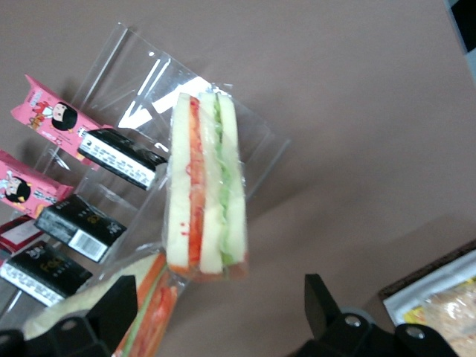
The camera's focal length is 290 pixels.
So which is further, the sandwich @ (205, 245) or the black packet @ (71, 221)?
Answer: The black packet.
